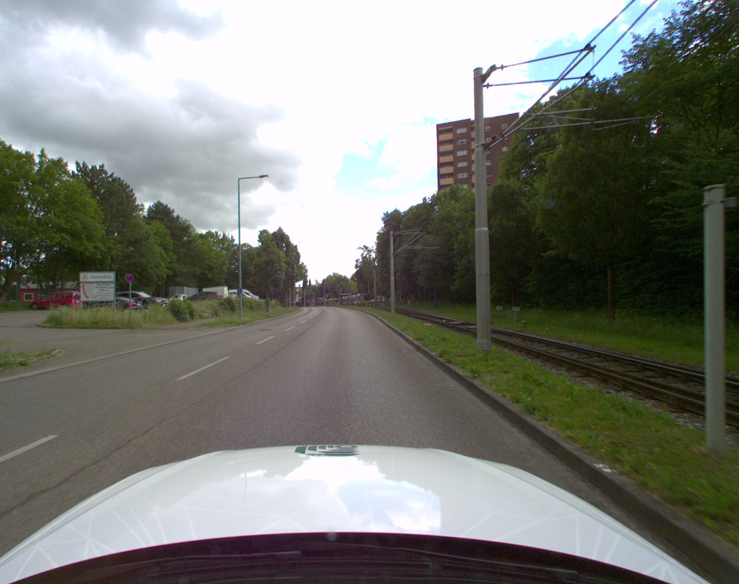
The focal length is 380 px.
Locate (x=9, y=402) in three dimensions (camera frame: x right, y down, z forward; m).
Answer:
(-5.60, 1.69, 5.27)

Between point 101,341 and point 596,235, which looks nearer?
point 101,341

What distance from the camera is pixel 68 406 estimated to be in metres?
5.10

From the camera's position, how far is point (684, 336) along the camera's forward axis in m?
13.1

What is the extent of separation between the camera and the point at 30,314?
93.4 feet

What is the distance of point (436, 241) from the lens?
166ft

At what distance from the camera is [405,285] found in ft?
225

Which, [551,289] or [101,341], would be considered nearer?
[101,341]

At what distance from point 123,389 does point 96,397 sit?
2.24 feet

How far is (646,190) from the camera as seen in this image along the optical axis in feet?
58.2

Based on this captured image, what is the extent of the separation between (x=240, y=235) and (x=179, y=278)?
38.8 metres

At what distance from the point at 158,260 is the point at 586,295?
47737mm

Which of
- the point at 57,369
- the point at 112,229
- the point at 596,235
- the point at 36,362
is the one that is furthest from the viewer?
the point at 112,229

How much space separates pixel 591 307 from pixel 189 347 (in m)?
25.7

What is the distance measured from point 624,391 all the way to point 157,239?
58595mm

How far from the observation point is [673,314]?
21.0 metres

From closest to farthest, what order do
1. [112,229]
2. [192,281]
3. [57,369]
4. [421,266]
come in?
[57,369] → [112,229] → [421,266] → [192,281]

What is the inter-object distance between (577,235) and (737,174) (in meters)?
5.34

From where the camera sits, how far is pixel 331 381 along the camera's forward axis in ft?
23.4

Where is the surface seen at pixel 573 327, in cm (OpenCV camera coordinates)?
(899, 157, 1856)

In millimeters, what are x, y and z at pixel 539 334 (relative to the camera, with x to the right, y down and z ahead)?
(6841, 1759, 16791)

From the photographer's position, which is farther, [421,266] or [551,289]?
[421,266]

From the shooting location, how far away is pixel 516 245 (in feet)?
95.2
